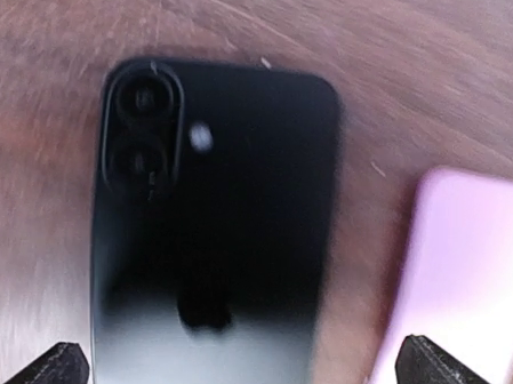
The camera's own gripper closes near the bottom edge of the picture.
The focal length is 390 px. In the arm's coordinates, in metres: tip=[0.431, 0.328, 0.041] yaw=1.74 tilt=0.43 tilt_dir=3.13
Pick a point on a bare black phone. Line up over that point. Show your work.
Bare black phone: at (211, 266)
Spot straight below the gripper: (233, 331)
Error right in the picture ≈ -0.006 m
Error up in the picture ≈ 0.022 m
Picture right, in the arm's axes = (cos(yaw), sin(yaw)) = (cos(1.74), sin(1.74)) = (-0.168, 0.986)
Picture up, in the arm's axes = (-sin(yaw), cos(yaw)) = (-0.986, -0.168)
Move = error right × picture right + error up × picture up = -0.006 × (-0.168, 0.986) + 0.022 × (-0.986, -0.168) = (-0.021, -0.010) m
New position = tip + move = (0.431, 0.328) + (-0.021, -0.010) = (0.410, 0.318) m
Distance to move = √((-0.021)² + (-0.010)²) = 0.023 m
Lined up to begin with (within 0.02 m)? 0.023 ≥ 0.02, so no
